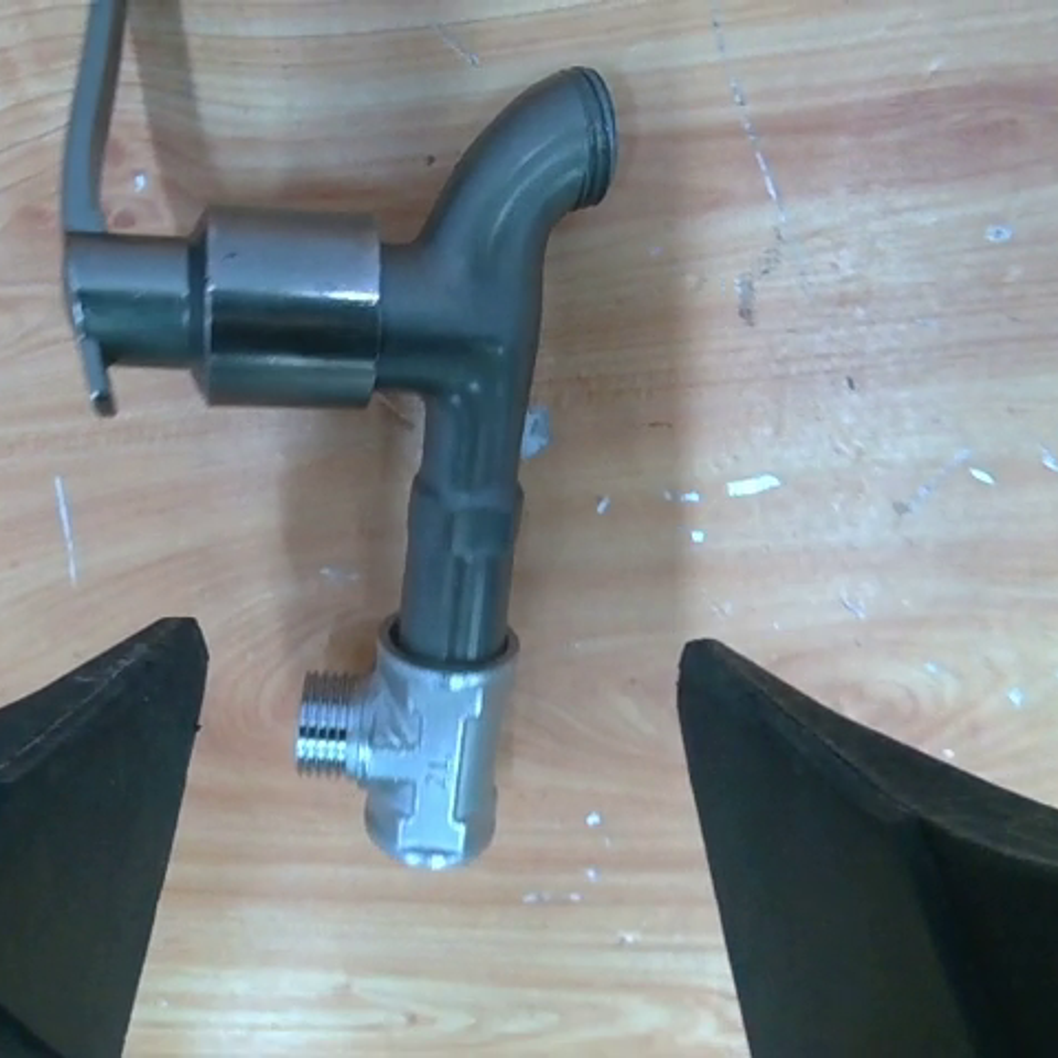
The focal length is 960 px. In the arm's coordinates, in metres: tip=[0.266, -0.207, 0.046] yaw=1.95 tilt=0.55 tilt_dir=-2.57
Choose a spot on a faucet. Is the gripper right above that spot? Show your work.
Faucet: at (305, 314)
Where the gripper would land: (446, 628)
Offset right in the picture ≈ -0.019 m
Offset up in the picture ≈ 0.052 m
Picture right, in the arm's axes = (cos(yaw), sin(yaw)) = (cos(1.95), sin(1.95)) = (-0.370, 0.929)
Picture up, in the arm's axes = (-sin(yaw), cos(yaw)) = (-0.929, -0.370)
Move = offset right × picture right + offset up × picture up = -0.019 × (-0.370, 0.929) + 0.052 × (-0.929, -0.370) = (-0.041, -0.037) m
Goal = tip + move = (0.266, -0.207) + (-0.041, -0.037) = (0.225, -0.244) m
Distance to move = √((-0.041)² + (-0.037)²) = 0.055 m
Lined up (within 0.02 m)? 0.055 ≥ 0.02, so no
